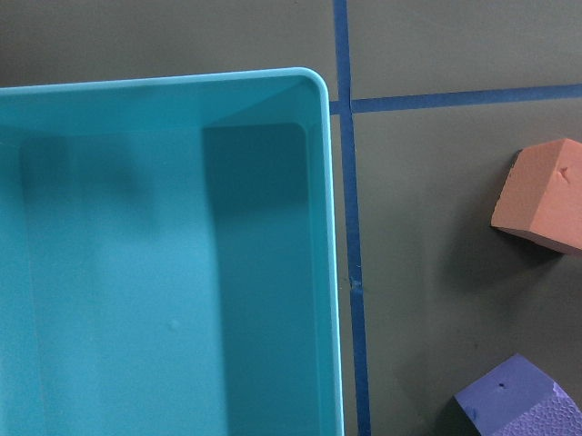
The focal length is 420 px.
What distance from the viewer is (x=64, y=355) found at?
33.8 centimetres

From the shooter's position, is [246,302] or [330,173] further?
[246,302]

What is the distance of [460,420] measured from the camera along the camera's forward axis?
0.334 m

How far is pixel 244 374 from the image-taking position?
335 mm

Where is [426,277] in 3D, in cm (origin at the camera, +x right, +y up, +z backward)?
(10.5, -4.5, -32.8)

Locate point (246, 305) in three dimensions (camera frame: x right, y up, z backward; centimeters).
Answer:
(-3.5, -6.7, -33.1)

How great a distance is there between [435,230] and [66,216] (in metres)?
0.287

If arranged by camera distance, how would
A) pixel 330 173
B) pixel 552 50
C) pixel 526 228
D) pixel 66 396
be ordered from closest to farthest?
pixel 330 173 → pixel 526 228 → pixel 552 50 → pixel 66 396

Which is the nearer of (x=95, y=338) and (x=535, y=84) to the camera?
(x=535, y=84)

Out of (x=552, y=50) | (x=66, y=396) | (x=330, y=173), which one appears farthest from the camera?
(x=66, y=396)

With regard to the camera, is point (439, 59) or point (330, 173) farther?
point (439, 59)

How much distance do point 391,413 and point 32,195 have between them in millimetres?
332

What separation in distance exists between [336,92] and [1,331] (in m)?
0.304

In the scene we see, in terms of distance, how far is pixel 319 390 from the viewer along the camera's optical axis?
334 mm

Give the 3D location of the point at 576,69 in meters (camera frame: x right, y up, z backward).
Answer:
(0.213, 0.113, -0.313)

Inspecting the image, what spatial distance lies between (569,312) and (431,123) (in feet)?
0.596

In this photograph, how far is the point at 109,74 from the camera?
32.5 centimetres

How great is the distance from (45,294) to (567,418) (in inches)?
15.18

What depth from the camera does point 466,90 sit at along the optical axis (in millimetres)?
317

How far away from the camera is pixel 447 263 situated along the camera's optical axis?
1.070 feet

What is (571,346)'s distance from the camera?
32.7 centimetres

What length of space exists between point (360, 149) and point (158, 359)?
0.752 feet

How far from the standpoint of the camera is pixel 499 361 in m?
0.330
